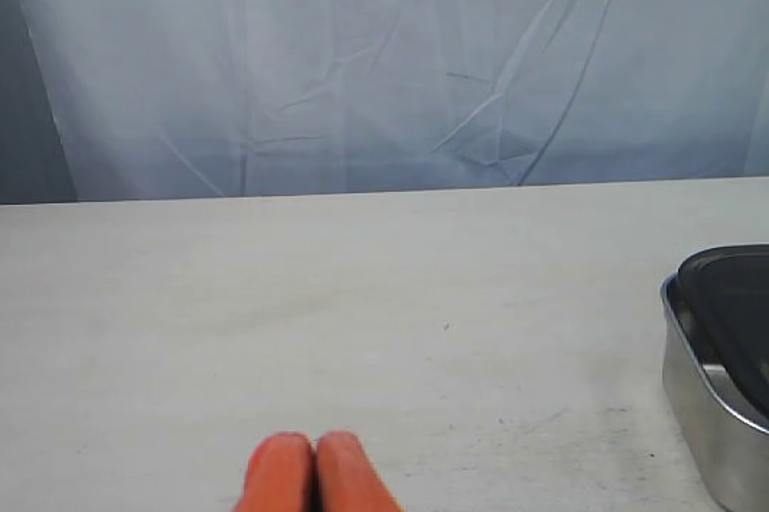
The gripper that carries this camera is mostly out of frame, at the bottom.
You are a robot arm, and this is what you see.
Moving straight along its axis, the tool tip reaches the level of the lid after twenty-four centimetres.
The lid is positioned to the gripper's right.
